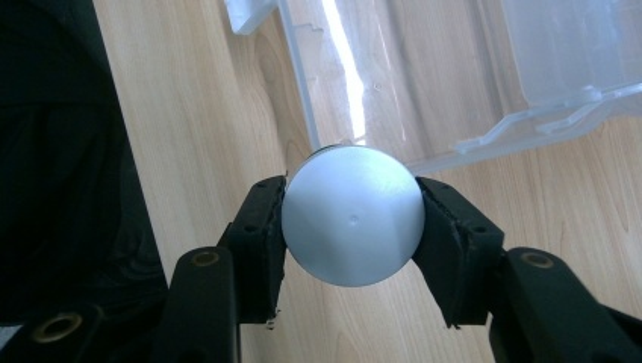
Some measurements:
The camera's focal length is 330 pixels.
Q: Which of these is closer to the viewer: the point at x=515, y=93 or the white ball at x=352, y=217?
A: the white ball at x=352, y=217
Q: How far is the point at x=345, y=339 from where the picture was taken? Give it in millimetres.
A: about 289 mm
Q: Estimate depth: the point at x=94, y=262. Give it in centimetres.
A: about 38.0 cm
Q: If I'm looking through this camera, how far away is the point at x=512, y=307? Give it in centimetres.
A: about 6.2 cm
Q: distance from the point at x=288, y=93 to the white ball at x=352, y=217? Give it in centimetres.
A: about 22.3 cm
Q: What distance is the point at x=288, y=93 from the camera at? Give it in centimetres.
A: about 28.8 cm
